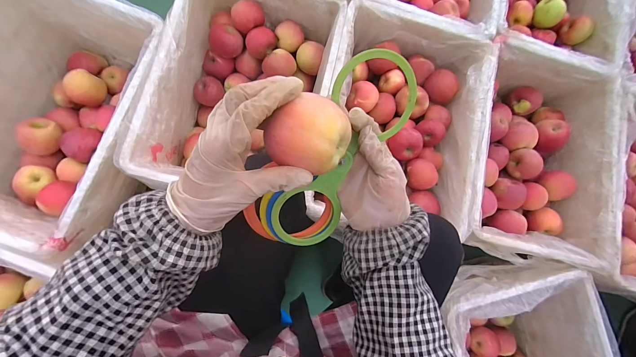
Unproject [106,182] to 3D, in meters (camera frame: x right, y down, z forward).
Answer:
(-0.426, 0.008, 0.569)

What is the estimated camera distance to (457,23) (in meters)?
0.647

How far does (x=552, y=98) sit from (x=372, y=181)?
2.751 ft

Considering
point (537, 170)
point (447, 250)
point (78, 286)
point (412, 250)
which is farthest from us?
point (537, 170)

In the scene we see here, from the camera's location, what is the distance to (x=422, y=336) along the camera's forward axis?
0.972 ft

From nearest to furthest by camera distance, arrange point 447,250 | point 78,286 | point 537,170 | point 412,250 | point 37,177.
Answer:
1. point 78,286
2. point 412,250
3. point 447,250
4. point 37,177
5. point 537,170

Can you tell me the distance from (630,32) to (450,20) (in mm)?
481

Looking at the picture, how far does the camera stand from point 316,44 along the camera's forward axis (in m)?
0.668

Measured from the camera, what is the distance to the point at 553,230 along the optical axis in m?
0.711

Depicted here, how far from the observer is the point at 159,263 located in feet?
0.732

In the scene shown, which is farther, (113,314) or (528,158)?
(528,158)

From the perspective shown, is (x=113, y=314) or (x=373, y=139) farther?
(x=373, y=139)

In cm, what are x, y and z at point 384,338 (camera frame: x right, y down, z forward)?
(7.0, 16.9, 29.8)

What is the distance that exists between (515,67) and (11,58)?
3.876ft

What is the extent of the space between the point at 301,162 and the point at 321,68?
436 millimetres

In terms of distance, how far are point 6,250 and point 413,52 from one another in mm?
923

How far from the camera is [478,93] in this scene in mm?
611

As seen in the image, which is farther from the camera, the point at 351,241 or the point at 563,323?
the point at 563,323

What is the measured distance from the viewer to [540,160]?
2.310 feet

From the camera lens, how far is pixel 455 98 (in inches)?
27.37

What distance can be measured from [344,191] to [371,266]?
8.6 centimetres

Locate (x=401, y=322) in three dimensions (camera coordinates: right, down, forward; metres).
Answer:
(0.087, 0.151, 0.295)

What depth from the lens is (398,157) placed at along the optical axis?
0.676m
